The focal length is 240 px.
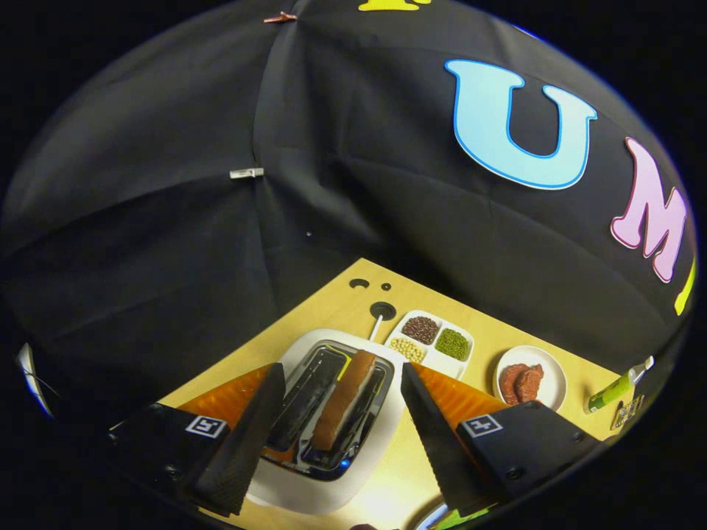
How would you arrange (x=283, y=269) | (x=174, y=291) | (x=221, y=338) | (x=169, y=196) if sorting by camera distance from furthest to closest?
(x=283, y=269)
(x=221, y=338)
(x=174, y=291)
(x=169, y=196)

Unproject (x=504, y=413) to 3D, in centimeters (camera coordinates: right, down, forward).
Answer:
(6.1, 6.6, 6.3)

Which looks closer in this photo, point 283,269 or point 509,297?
point 509,297

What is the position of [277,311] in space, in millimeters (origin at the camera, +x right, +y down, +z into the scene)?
(-242, 169, 727)

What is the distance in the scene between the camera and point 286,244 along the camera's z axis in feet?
2.486

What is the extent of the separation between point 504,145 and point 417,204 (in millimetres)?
251

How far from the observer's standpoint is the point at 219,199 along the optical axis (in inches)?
21.37

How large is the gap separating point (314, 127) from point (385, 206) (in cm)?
30.9

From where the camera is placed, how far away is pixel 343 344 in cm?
22.3

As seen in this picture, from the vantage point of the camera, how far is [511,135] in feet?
1.037

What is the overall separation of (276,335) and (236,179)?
0.474 metres

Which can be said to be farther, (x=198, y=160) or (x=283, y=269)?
(x=283, y=269)

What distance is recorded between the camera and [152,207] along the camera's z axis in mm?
391

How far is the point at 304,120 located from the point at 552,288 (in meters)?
0.774

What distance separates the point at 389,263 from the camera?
2.115 feet

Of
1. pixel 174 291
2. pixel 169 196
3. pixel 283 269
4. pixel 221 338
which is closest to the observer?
pixel 169 196

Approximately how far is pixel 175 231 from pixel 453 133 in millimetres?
672

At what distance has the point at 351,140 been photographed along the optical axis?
50.6 centimetres

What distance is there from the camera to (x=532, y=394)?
0.279 metres

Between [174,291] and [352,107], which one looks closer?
[352,107]

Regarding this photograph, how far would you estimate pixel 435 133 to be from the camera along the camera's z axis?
0.403 meters

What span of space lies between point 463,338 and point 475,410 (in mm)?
383

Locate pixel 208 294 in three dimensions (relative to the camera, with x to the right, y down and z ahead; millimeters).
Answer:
(-423, 95, 608)
